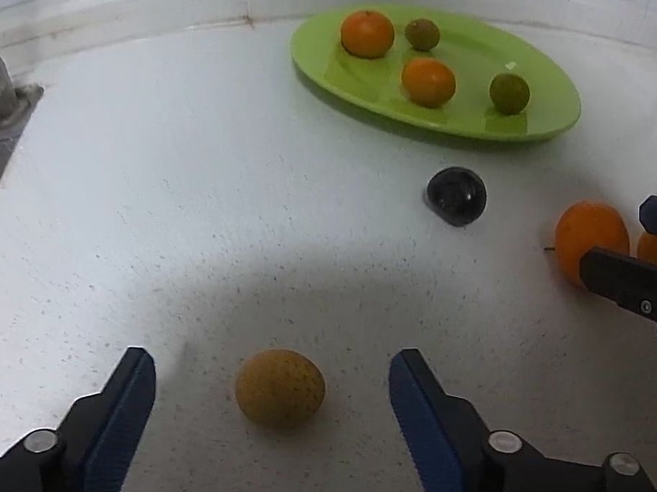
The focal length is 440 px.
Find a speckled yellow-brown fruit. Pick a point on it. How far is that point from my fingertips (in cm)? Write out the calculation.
Where the fingertips would meet: pixel (271, 357), depth ≈ 13.1 cm
Speckled yellow-brown fruit: pixel (281, 387), depth ≈ 12.5 cm
Forward = object depth - fingertip depth = 12.5 - 13.1 = -0.6 cm
Right of the fingertips ≈ 0.3 cm
Down from the fingertips ≈ 0.8 cm
Total distance = √(forward² + right² + down²) = √((-0.6)² + 0.3² + 0.8²) = 1.0 cm
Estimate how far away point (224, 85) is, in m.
0.290
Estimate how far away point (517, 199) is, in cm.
20.8
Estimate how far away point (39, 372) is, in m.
0.151
